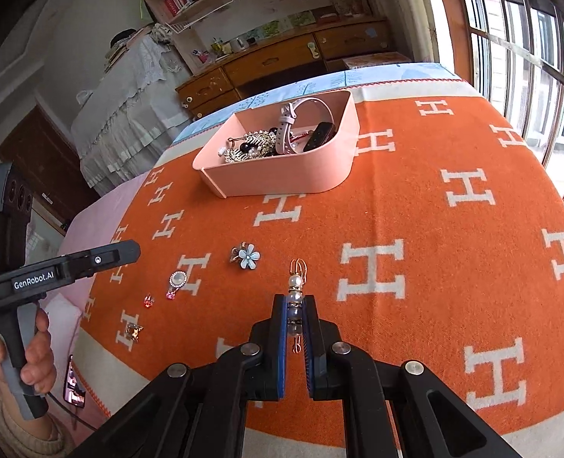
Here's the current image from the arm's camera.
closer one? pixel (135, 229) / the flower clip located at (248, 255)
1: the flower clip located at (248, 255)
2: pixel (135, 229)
1
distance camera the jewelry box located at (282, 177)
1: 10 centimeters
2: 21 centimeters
2
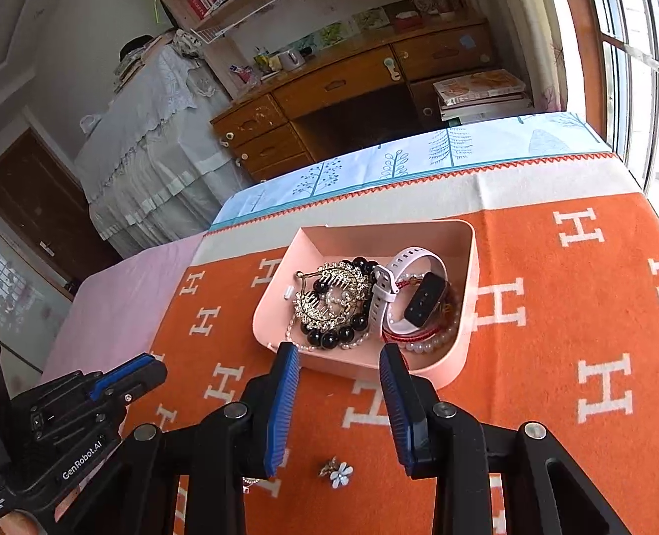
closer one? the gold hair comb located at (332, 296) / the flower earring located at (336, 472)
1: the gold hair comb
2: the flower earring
2
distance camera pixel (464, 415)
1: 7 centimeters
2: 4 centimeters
1
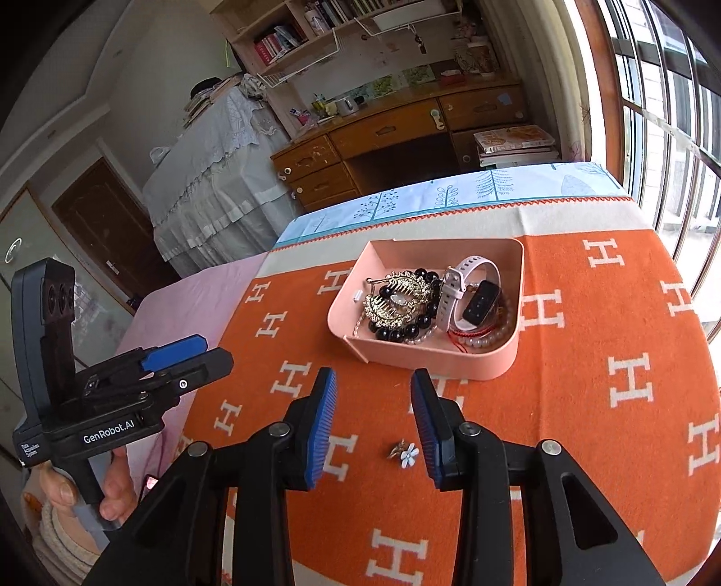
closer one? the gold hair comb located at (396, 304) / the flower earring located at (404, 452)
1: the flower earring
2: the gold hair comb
1
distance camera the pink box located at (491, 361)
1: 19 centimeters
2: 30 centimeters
1
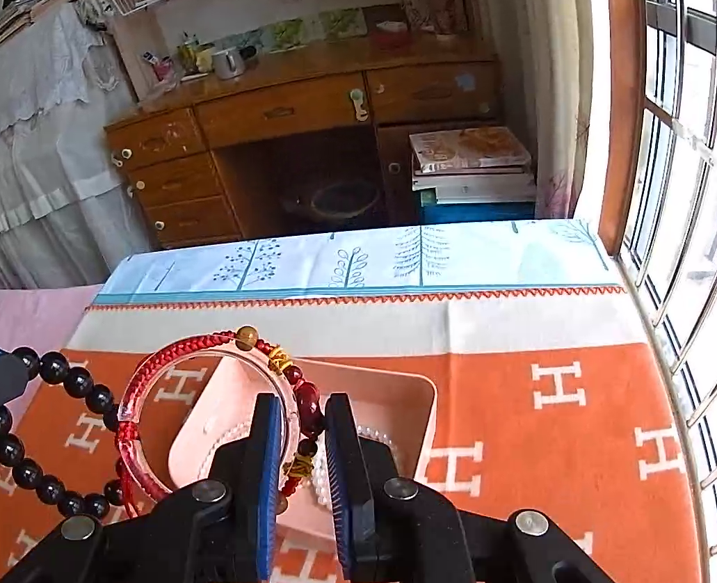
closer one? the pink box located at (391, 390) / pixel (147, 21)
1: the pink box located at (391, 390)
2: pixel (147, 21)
1
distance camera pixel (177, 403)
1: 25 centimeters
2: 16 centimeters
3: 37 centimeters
3
